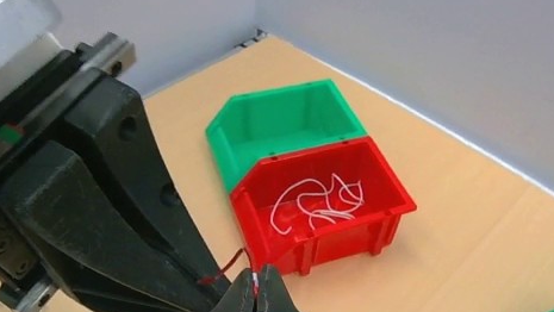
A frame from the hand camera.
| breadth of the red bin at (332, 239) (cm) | 13.1 |
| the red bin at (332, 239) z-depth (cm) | 49.6 |
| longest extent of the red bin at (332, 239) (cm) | 18.4 |
